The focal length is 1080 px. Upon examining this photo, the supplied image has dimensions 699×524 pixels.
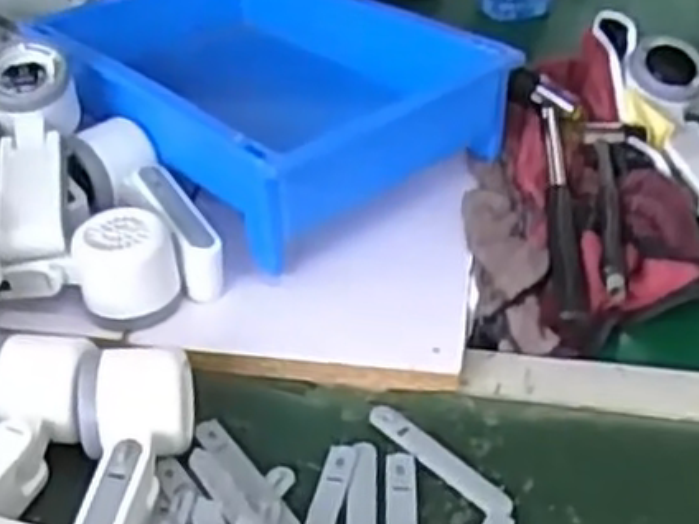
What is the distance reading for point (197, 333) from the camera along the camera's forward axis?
0.663 meters

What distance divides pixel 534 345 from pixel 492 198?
0.125 metres

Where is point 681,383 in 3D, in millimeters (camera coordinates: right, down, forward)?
(188, 69, 621)

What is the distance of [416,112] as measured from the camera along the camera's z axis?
713mm

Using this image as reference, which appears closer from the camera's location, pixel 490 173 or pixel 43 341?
pixel 43 341

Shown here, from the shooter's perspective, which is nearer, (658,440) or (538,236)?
(658,440)

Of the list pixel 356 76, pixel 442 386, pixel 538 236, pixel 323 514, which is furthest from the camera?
pixel 356 76

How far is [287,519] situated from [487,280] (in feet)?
0.673

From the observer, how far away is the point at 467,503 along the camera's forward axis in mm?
554

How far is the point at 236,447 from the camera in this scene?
23.10 inches

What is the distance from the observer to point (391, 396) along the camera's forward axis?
0.612 m

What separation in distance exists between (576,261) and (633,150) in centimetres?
14.4

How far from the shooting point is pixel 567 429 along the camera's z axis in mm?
593

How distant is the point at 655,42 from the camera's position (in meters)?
0.831

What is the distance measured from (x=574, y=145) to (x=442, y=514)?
0.343 metres

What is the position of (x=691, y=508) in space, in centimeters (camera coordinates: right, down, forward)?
(17.1, 12.3, 54.8)

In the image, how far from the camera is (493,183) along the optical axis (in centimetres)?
74.4

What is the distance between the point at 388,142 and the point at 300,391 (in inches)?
7.35

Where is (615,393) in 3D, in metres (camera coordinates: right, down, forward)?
(0.150, 0.074, 0.618)

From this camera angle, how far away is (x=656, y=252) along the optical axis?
2.240 feet

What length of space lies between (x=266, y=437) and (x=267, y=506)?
0.055 m

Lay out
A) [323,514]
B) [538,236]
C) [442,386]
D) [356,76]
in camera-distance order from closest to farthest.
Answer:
[323,514]
[442,386]
[538,236]
[356,76]
